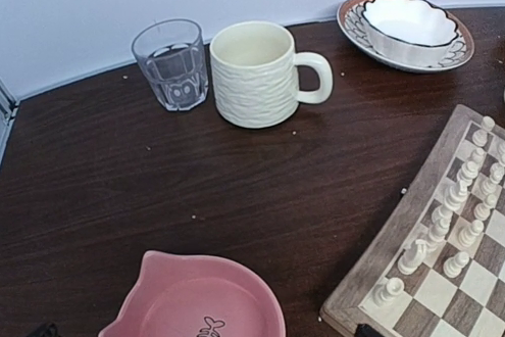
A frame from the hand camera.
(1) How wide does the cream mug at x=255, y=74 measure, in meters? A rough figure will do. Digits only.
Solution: 0.12
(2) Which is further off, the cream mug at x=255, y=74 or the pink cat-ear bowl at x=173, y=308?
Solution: cream mug
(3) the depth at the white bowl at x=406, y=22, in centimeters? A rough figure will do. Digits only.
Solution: 42
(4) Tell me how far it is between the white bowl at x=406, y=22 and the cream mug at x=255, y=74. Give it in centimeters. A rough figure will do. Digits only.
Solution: 30
